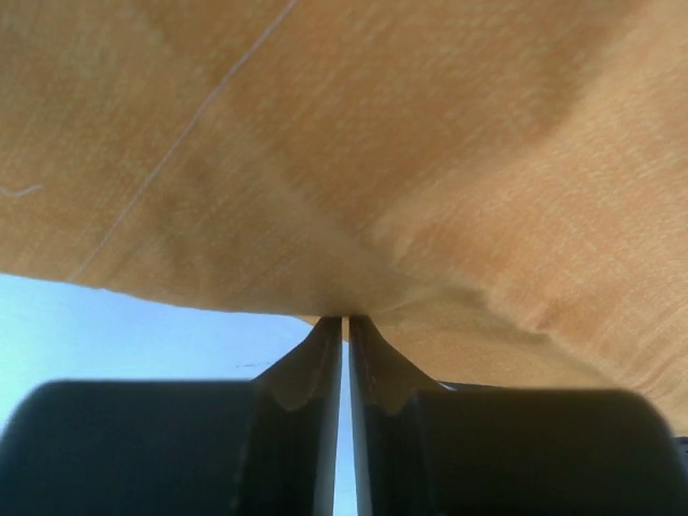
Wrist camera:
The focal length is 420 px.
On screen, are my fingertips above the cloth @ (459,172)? no
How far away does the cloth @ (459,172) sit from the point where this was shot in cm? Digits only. 8.0
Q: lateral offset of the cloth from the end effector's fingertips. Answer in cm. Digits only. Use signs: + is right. 2.3
